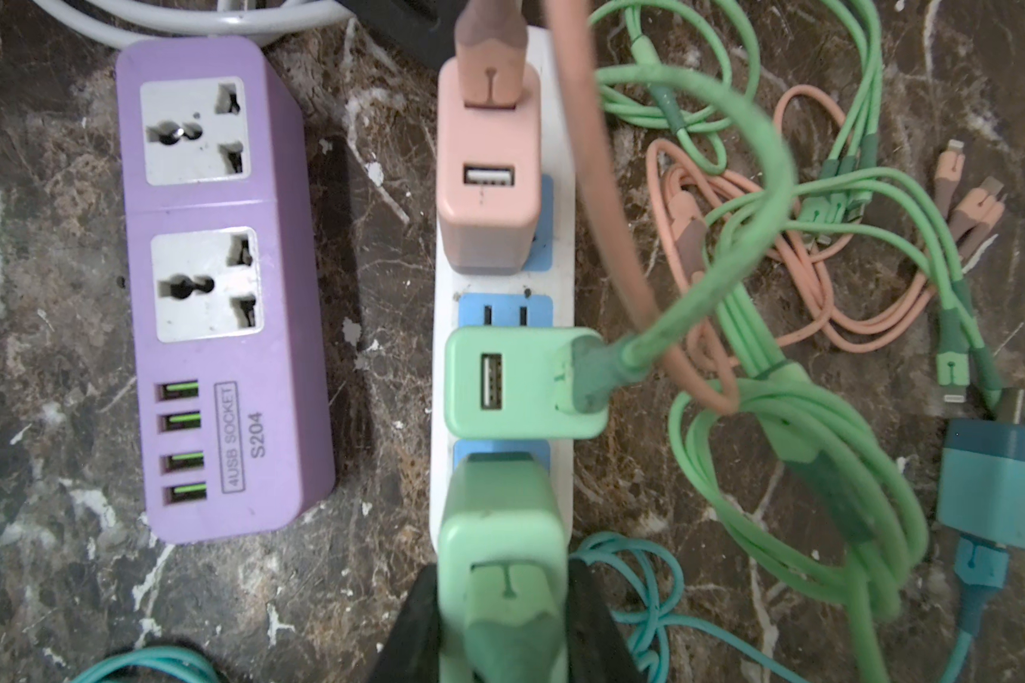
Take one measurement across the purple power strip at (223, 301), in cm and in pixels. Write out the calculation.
Actual size ≈ 15.7 cm
Edges: (201, 38), (244, 533)
Size in the image = √((244 − 201)² + (533 − 38)²) = 497 px
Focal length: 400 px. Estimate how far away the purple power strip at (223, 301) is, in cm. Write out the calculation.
Distance from the camera = focal length × actual size ÷ size in the image = 400 × 15.7 ÷ 497 = 12.6 cm
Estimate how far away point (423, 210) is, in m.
0.171
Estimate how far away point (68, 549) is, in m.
0.154
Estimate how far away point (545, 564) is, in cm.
7.7
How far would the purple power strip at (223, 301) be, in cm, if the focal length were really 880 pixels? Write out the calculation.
Distance from the camera = focal length × actual size ÷ size in the image = 880 × 15.7 ÷ 497 = 27.8 cm
